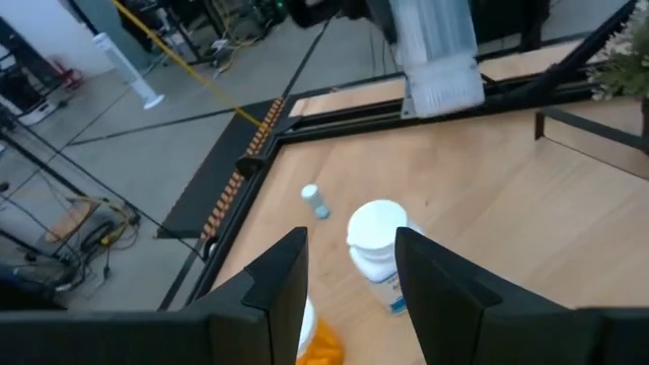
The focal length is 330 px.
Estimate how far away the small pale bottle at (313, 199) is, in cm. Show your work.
True span: about 6.4 cm
Edges: (306, 184), (322, 218)
Span in the image = sqrt((322 - 306)^2 + (218 - 184)^2) = 38 px
Depth = focal length * true span / span in the image = 330 * 6.4 / 38 = 55.6 cm
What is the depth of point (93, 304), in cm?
201.5
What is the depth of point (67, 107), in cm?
550.2
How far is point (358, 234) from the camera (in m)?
0.206
